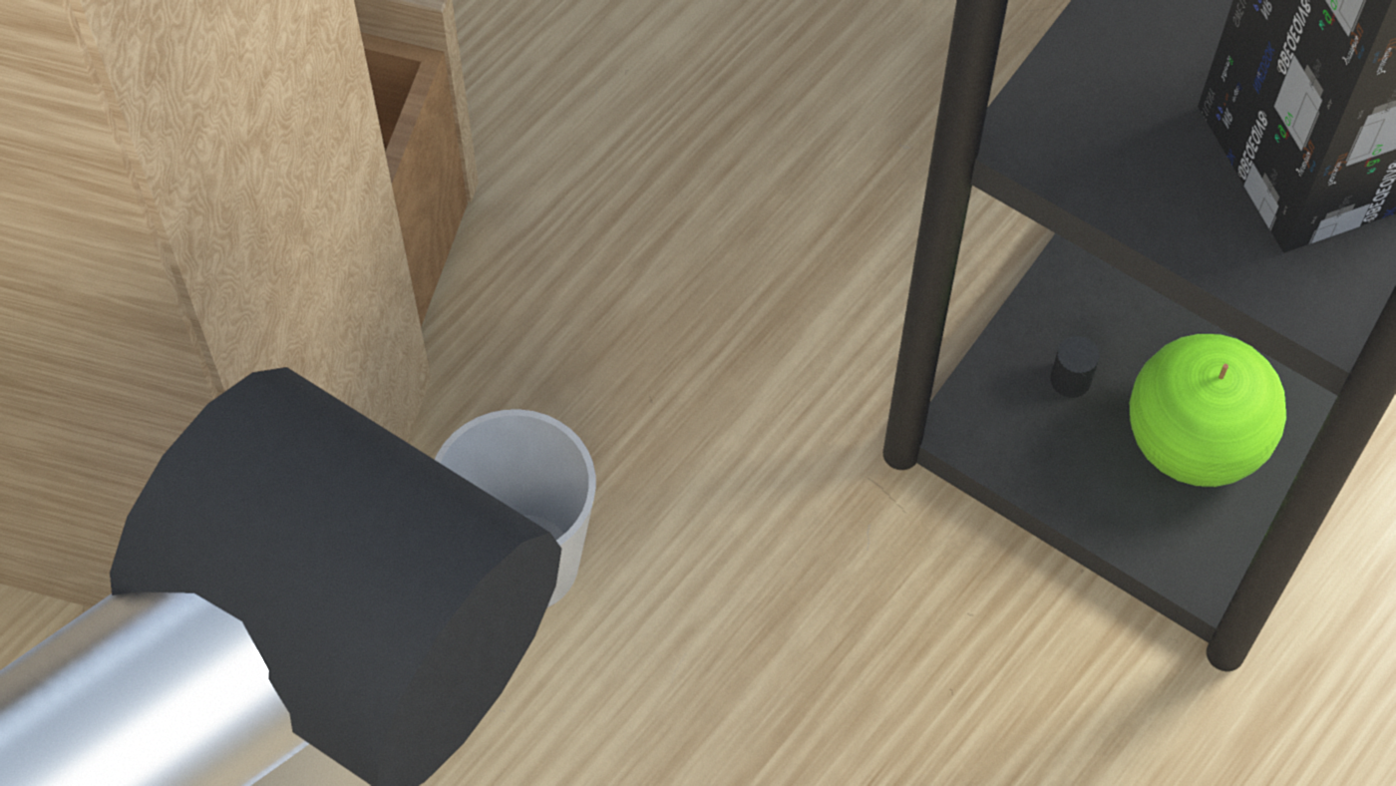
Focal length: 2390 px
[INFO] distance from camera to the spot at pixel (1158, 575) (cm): 108.4
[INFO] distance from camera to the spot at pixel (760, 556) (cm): 110.7
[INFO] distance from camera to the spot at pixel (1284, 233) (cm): 87.1
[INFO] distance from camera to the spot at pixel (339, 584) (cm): 64.3
